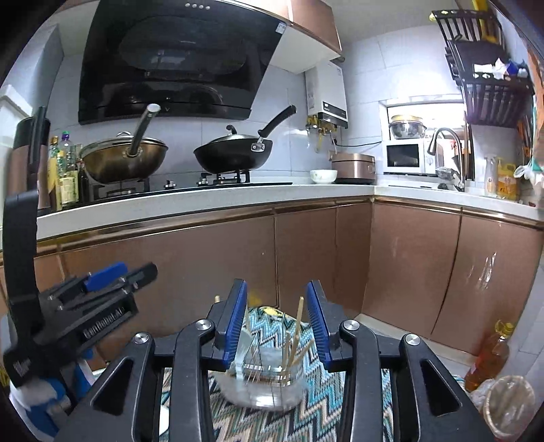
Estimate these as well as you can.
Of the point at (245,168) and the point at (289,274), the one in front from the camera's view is the point at (289,274).
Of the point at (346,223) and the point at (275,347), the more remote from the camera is the point at (346,223).
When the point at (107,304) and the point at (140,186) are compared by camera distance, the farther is the point at (140,186).
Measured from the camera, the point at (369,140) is 54.8 in away.
